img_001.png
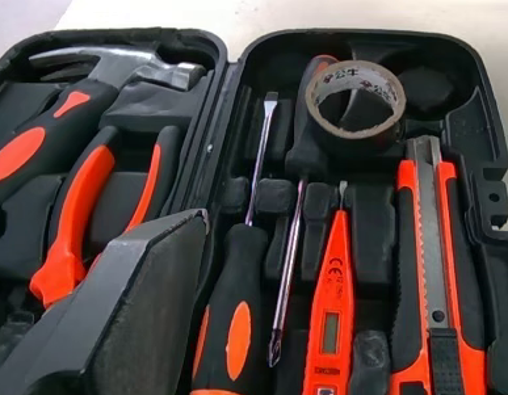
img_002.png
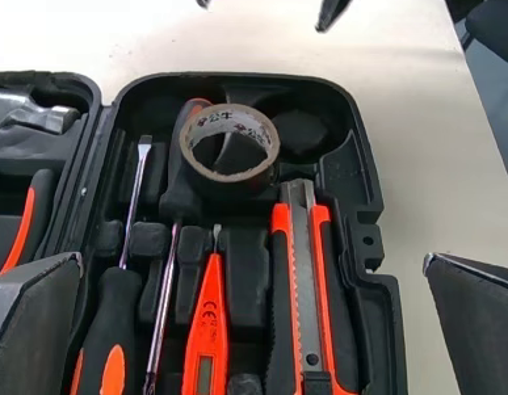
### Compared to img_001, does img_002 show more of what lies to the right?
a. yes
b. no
a. yes

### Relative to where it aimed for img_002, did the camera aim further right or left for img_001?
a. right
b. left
b. left

